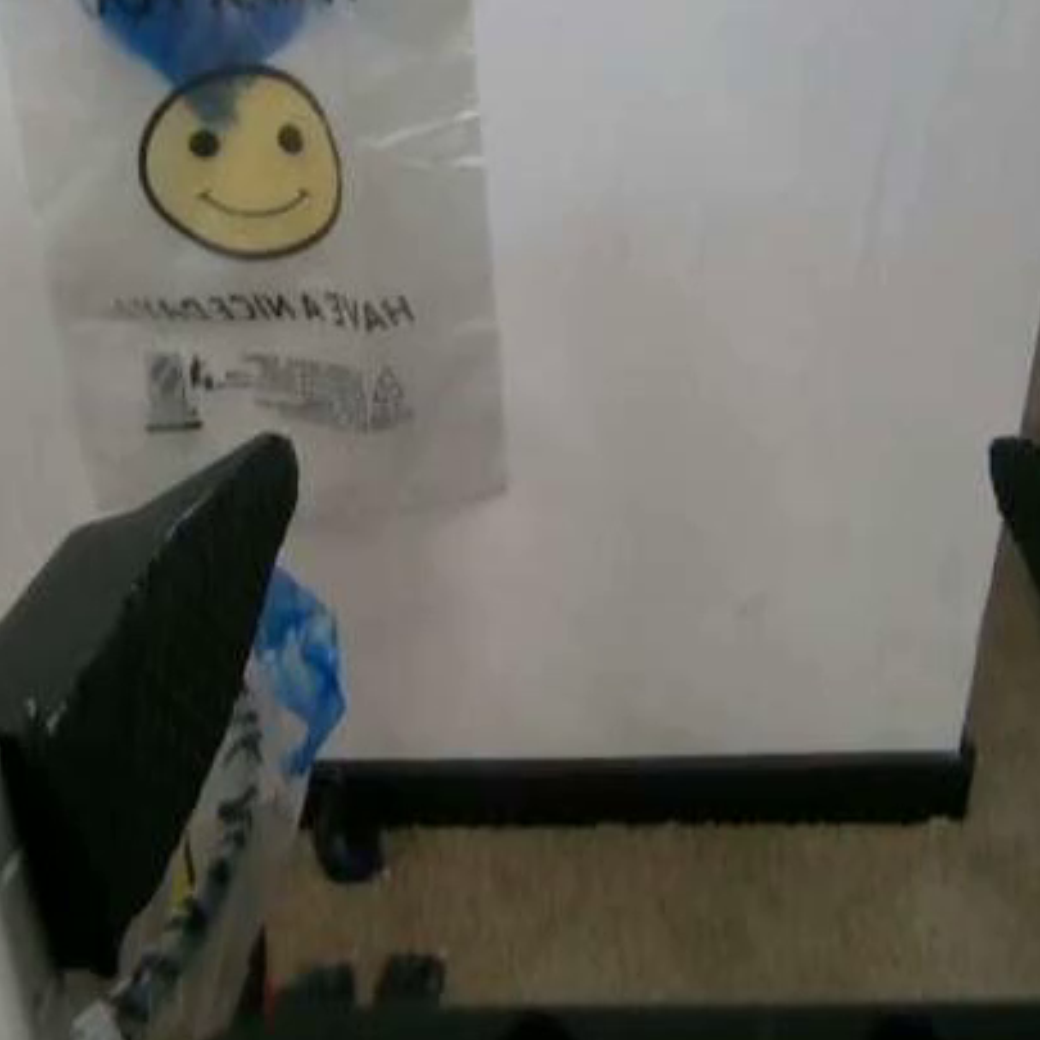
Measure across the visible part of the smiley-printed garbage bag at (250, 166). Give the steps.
True size ≈ 28.5 cm
Endpoints: (28, 183), (479, 150)
Size in pixels = √((479 - 28)² + (183 - 150)²) = 452 px
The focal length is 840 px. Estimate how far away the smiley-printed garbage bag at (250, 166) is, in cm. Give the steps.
Distance from the camera = focal length · true size / size in pixels = 840 · 28.5 / 452 = 53.0 cm
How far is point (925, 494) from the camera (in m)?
0.595
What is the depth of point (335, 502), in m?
0.590
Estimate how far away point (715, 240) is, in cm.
53.5
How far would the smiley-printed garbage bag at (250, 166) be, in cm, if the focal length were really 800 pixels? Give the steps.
Distance from the camera = focal length · true size / size in pixels = 800 · 28.5 / 452 = 50.4 cm
